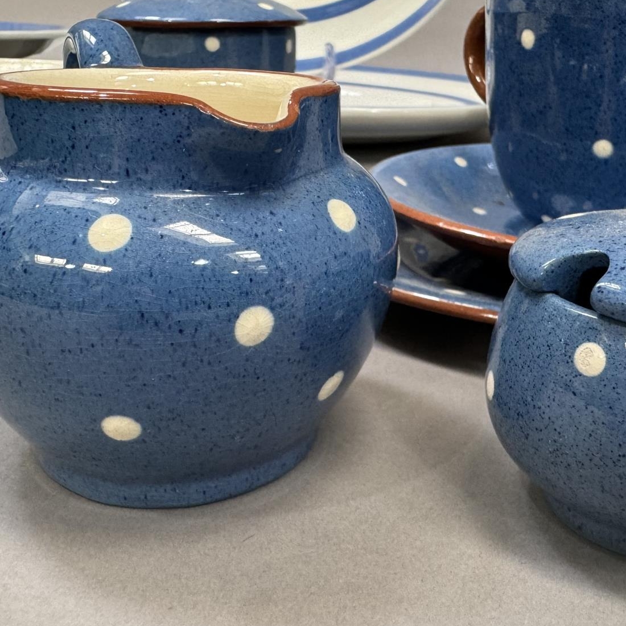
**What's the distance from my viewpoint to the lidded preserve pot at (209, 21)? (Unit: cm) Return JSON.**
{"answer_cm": 49}

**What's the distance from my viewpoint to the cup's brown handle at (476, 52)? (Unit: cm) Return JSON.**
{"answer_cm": 49}

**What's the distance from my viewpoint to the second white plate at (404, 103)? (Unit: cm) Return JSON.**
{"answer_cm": 63}

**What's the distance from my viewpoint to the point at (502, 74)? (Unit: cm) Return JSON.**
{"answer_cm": 44}

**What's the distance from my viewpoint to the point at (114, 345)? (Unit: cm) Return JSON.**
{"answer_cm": 33}

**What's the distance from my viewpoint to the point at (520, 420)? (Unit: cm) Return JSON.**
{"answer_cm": 34}

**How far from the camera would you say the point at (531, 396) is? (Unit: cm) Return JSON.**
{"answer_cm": 34}

